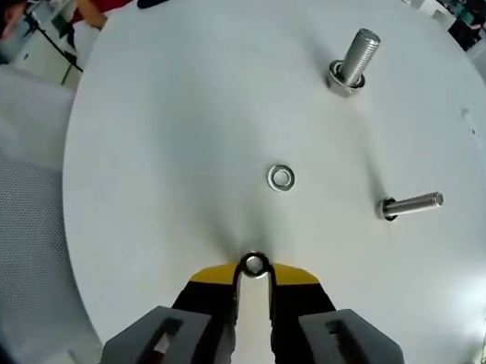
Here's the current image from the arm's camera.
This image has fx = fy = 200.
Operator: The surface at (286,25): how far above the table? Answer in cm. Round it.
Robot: about 0 cm
